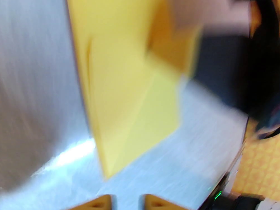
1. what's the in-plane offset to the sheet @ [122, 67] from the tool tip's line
Before approaching the sheet @ [122, 67], the arm must first move 8 millimetres to the right and 49 millimetres up.
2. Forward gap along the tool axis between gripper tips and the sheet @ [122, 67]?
The axial distance from the jaws to the sheet @ [122, 67] is 59 millimetres.
